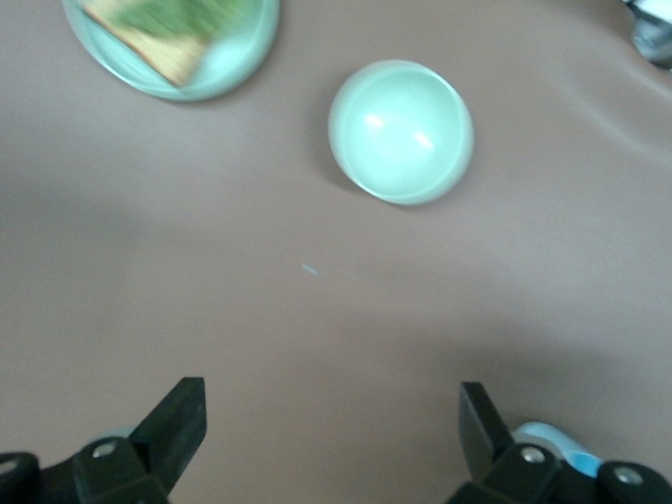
Which side would I find the pale green bowl at column 400, row 132 on relative to my fingers, left or right?
(A) left
(B) right
Answer: (B)
remaining fingertip advance to the pale green bowl at column 400, row 132?
(A) 1441 mm
(B) 324 mm
(C) 684 mm
Answer: (B)
